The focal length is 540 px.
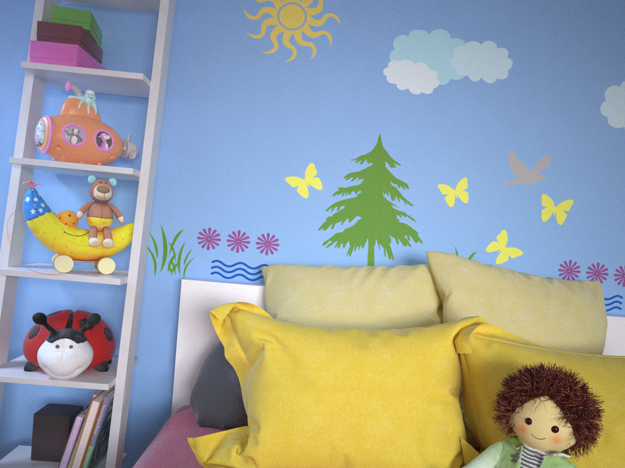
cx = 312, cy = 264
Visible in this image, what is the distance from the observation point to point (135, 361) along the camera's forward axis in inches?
67.4

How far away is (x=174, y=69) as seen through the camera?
5.73ft

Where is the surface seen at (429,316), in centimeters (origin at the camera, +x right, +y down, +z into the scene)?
(33, 15, 151)

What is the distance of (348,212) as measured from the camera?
70.6 inches

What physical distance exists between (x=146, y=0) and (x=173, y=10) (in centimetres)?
8

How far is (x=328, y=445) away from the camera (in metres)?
1.11

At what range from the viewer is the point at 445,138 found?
1790 millimetres

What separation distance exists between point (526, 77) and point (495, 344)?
101cm

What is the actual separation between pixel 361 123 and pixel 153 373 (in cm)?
108

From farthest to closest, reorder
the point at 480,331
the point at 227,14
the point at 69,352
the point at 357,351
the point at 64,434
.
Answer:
the point at 227,14 > the point at 64,434 > the point at 69,352 > the point at 480,331 > the point at 357,351

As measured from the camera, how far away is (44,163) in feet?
4.89

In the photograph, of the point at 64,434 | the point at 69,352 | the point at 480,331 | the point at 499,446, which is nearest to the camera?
the point at 499,446

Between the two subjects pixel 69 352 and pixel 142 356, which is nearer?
pixel 69 352

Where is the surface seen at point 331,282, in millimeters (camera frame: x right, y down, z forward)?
(53, 54, 1547)

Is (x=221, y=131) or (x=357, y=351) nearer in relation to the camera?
(x=357, y=351)

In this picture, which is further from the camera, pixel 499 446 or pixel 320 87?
pixel 320 87

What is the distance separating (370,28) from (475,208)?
68 cm

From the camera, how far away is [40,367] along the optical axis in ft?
5.08

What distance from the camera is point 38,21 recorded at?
1.52m

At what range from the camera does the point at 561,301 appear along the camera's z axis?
1.53 metres

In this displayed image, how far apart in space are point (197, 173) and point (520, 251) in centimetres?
111

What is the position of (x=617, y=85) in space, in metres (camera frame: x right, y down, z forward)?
(1.01, -0.60, 1.80)

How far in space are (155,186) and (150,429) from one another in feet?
2.67
